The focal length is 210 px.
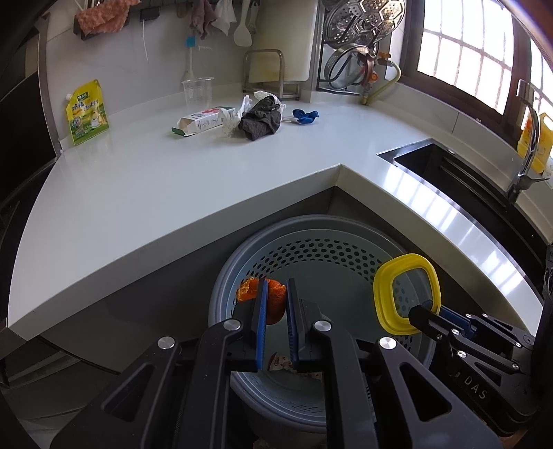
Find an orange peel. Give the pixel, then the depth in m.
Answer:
(273,301), 0.108 m

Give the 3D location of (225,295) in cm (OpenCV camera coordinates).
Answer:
(-5.4, 6.7, 21.2)

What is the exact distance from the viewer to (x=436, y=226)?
0.648 feet

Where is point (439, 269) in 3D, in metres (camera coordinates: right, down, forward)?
(0.207, 0.048, 0.208)

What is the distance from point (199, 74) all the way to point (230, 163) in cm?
54.6

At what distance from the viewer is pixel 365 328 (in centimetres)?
33.2

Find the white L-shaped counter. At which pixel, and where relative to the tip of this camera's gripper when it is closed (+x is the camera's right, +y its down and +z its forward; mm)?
(173, 180), offset (-122, -95, 95)

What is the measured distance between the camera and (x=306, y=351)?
6.6 cm

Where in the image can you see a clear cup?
(198, 91)

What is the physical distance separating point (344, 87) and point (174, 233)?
70.9cm

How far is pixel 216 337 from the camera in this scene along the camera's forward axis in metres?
0.067

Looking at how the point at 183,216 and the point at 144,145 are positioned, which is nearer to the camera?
the point at 183,216

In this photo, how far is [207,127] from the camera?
0.343m

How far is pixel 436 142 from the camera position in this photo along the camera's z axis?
49.6cm

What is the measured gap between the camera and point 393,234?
0.857ft

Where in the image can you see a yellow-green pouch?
(86, 112)

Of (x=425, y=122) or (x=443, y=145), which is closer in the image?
(x=443, y=145)

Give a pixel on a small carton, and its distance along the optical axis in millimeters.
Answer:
[204, 121], 331 millimeters

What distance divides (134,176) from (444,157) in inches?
29.83

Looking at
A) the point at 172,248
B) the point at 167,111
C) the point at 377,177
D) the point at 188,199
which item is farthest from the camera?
the point at 167,111

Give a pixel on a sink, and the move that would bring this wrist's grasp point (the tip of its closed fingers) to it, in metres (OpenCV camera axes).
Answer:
(449, 173), offset (0.533, -0.213, 0.342)

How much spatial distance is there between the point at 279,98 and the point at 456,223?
1.823 ft

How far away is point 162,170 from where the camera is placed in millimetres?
239
